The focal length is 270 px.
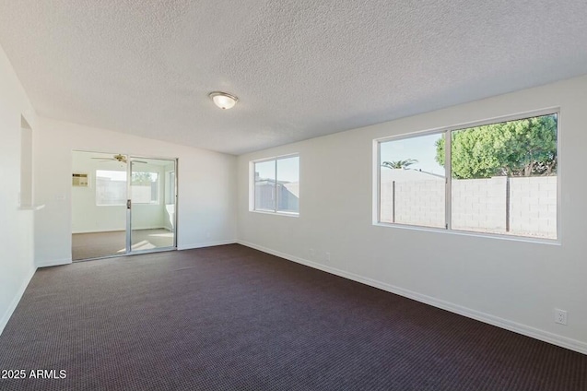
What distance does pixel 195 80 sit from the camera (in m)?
2.90

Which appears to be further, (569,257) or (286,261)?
(286,261)

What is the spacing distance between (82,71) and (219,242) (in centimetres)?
454

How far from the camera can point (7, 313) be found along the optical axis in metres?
2.67

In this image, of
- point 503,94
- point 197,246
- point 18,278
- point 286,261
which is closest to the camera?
point 503,94

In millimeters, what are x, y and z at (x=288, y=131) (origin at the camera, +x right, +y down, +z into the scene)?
(-76, -1064, 4446)

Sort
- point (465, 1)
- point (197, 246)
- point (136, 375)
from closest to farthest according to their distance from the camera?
1. point (465, 1)
2. point (136, 375)
3. point (197, 246)

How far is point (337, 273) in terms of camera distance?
168 inches

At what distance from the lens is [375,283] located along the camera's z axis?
3748 mm

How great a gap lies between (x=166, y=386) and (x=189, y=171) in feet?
16.4

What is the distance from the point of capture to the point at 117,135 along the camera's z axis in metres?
5.31

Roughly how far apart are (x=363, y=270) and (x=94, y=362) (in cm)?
317

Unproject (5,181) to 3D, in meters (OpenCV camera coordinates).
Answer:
(-2.80, -0.14, 2.59)

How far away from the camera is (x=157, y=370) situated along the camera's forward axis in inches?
77.0

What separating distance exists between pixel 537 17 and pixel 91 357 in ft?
12.8

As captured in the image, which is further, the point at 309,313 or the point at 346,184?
the point at 346,184

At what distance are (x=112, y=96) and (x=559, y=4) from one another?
441 centimetres

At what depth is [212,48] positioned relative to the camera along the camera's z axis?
2.29 m

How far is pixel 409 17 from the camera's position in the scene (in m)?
1.74

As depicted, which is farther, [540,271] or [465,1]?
[540,271]

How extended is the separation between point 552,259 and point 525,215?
45cm

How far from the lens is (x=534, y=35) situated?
5.84 feet

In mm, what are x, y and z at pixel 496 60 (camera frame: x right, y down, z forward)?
(1571, -1045, 2073)
